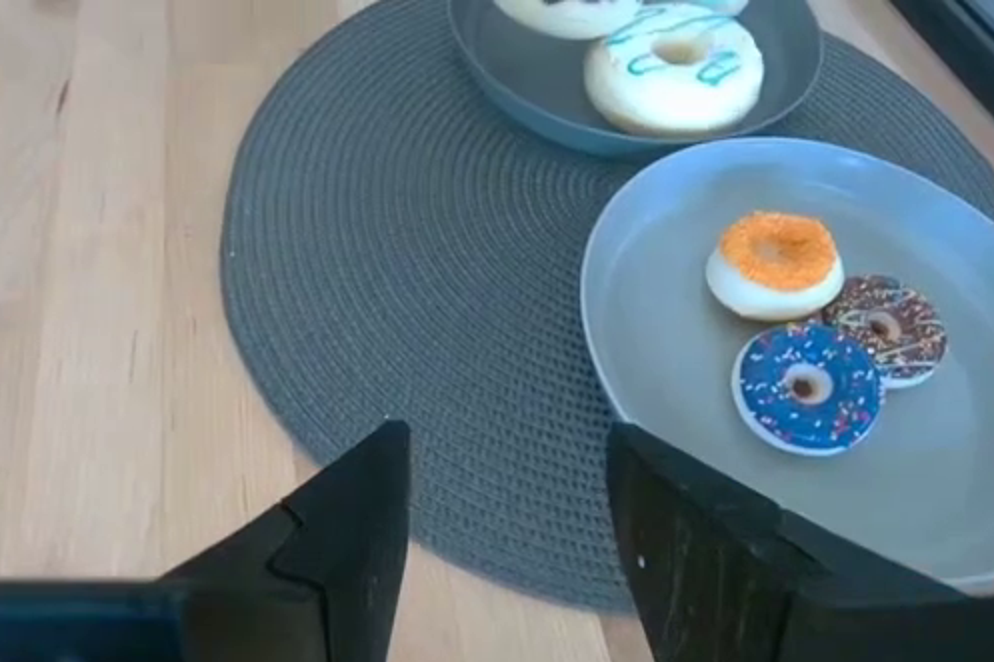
You point straight at the orange donut at <779, 243> after moving 11.7 centimetres right and 0.9 centimetres up.
Relative to where the gripper currently aims, the grey plate at <961, 489> lies 17.0 centimetres right and 6.8 centimetres down.
Along the gripper's pointing direction, the grey plate at <961, 489> lies ahead of the fingertips by 10.3 centimetres.
The orange donut at <779, 243> lies ahead of the gripper tips, along the gripper axis, by 15.8 centimetres.
